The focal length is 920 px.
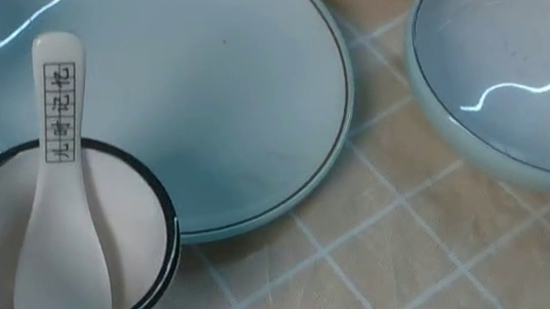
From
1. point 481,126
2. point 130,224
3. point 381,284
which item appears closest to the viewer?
point 130,224

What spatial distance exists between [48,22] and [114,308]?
6.48 inches

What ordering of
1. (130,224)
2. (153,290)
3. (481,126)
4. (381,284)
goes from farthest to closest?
(481,126), (381,284), (130,224), (153,290)

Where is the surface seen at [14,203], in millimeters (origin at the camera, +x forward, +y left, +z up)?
(318, 91, -17)

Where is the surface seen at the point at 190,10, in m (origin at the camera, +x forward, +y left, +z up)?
(0.455, 0.042, 0.071)

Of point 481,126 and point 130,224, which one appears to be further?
point 481,126

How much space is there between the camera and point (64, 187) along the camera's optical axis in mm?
323

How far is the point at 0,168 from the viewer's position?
309 mm

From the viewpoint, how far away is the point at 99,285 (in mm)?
331

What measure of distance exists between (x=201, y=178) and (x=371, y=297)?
0.09 m

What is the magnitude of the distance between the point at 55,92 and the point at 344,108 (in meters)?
0.17

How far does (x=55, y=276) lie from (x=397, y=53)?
0.23m

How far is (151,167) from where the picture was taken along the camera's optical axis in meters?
0.40

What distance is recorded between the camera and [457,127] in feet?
1.35

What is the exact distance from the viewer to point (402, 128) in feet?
1.48

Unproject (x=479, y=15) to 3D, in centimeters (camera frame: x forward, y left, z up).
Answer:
(47.2, -10.0, 6.9)

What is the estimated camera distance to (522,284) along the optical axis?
16.51 inches

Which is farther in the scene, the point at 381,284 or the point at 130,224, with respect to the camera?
the point at 381,284

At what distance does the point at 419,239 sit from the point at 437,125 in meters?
0.05

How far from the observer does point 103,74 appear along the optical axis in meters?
0.42

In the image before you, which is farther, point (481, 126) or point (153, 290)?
point (481, 126)

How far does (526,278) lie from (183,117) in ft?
0.55

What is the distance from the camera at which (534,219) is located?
1.441ft
